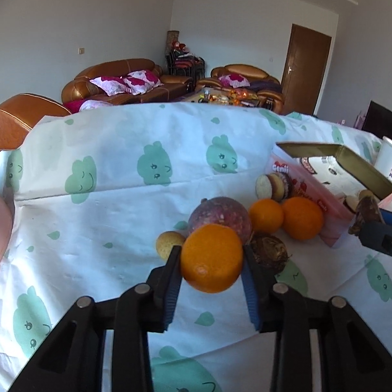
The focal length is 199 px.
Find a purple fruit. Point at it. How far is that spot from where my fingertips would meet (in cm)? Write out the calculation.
Where the fingertips would meet: pixel (210, 252), depth ≈ 13.1 cm
Purple fruit: pixel (220, 216), depth ≈ 13.7 cm
Forward = object depth - fingertip depth = 13.7 - 13.1 = 0.6 cm
Right of the fingertips ≈ 0.7 cm
Down from the fingertips ≈ -2.4 cm
Total distance = √(forward² + right² + down²) = √(0.6² + 0.7² + (-2.4)²) = 2.6 cm
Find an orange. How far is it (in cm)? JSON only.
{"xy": [211, 258], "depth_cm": 9.7}
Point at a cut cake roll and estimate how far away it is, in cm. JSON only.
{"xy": [273, 185], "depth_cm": 20.7}
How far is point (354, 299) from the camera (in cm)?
13.4
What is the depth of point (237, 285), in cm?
14.5
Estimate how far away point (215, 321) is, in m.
0.121
